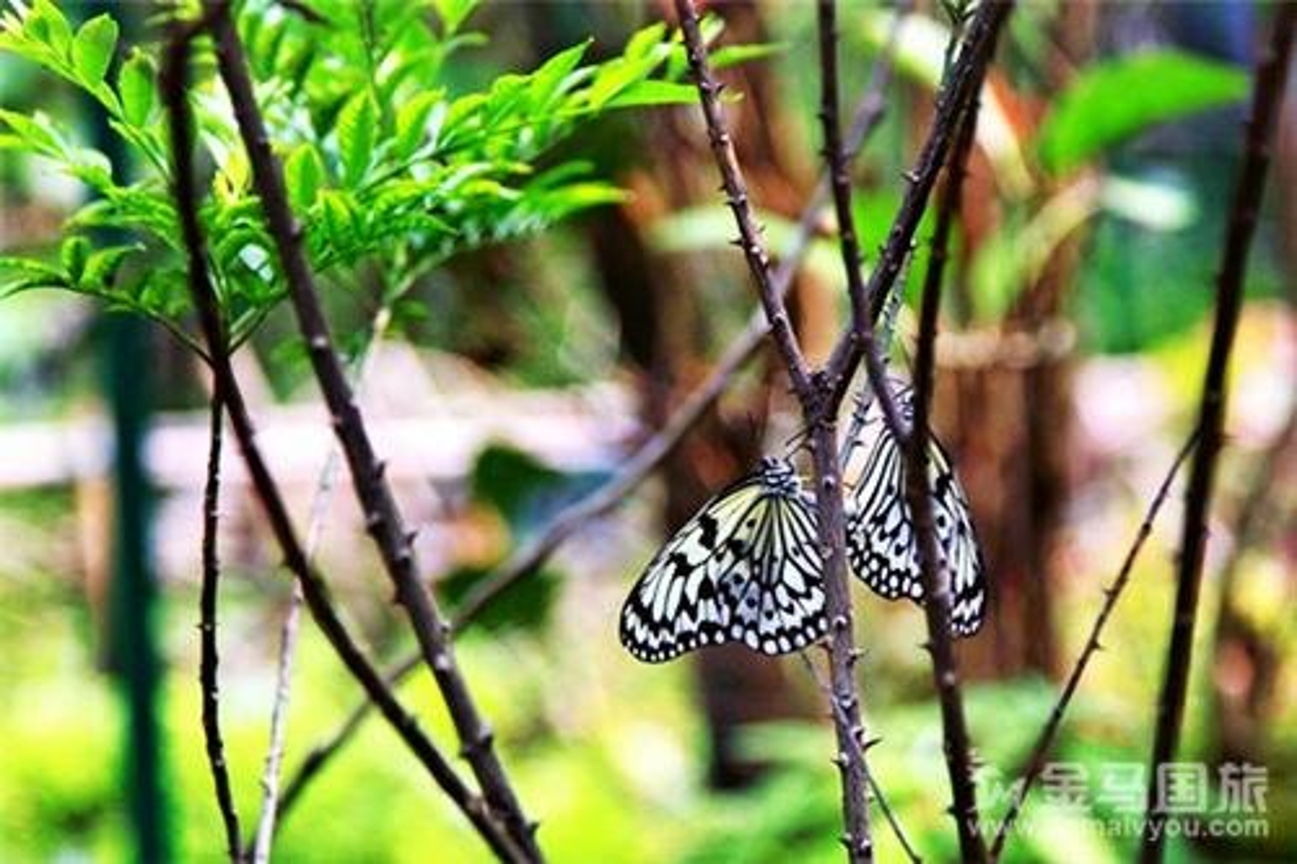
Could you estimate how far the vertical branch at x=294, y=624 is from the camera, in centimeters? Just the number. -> 107.9
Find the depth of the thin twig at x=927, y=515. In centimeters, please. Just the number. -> 85.6
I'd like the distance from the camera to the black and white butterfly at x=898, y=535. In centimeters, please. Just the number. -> 101.2
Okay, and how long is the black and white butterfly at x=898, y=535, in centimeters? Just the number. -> 8.2
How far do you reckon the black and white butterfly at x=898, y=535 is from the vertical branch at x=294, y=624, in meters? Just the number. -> 0.229
